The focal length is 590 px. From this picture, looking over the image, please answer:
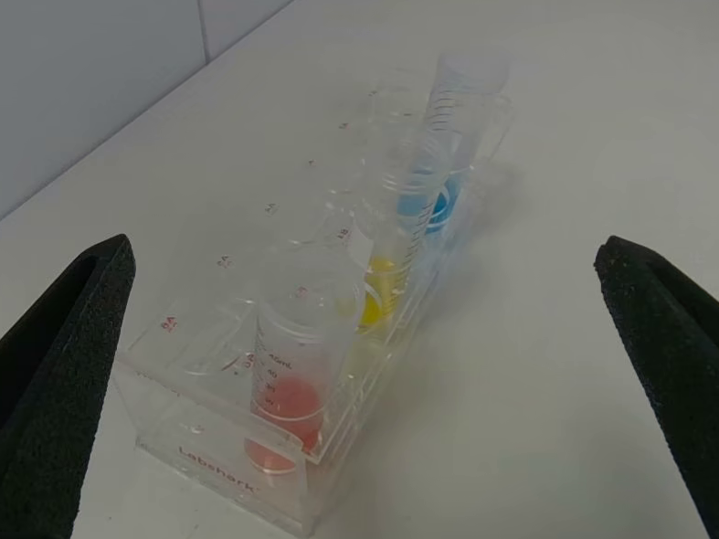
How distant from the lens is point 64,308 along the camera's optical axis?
93mm

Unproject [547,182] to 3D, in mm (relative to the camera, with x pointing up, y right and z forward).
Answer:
(59, 126, 407)

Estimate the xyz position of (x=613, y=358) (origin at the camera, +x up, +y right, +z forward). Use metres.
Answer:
(-0.046, 0.129, 0.311)

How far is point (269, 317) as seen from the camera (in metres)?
0.221

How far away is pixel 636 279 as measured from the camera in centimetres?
11.0

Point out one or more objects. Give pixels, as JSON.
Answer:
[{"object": "yellow tube", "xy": [382, 284]}, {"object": "red tube", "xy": [290, 384]}]

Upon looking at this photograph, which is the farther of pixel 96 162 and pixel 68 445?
pixel 96 162

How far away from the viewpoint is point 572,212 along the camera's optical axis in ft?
1.266

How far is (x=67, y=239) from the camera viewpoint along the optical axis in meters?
0.344

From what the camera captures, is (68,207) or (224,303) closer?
(224,303)

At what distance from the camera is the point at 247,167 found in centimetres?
40.0

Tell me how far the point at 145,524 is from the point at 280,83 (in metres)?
0.350

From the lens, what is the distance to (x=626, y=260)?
0.114 m

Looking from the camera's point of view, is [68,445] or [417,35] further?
[417,35]

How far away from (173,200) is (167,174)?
27mm

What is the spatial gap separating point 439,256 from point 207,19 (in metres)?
0.291

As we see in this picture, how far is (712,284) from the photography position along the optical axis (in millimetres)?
350

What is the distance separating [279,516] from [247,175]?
9.09 inches
